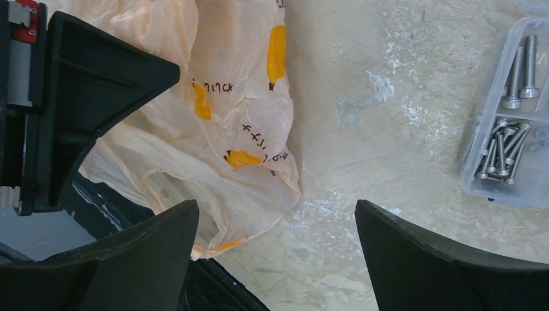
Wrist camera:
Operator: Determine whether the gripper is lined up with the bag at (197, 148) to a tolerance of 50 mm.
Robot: No.
